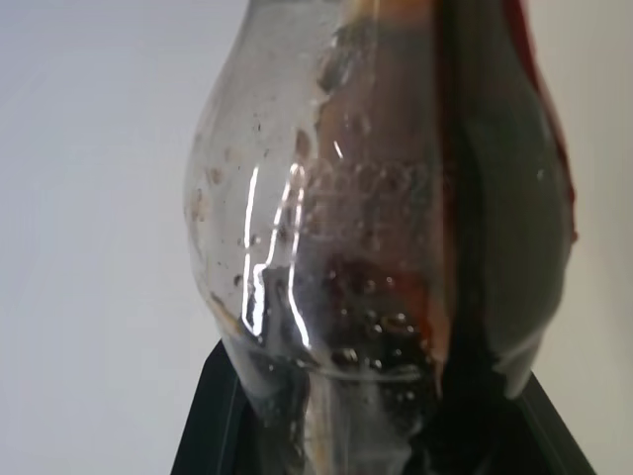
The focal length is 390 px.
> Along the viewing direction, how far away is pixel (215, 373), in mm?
~70 millimeters
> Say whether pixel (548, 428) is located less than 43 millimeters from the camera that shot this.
no
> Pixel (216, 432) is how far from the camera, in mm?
~60 millimeters
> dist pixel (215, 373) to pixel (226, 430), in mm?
~13 millimeters
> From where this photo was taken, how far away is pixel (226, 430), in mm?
~59 millimeters
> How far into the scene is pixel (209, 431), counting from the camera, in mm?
~61 millimeters
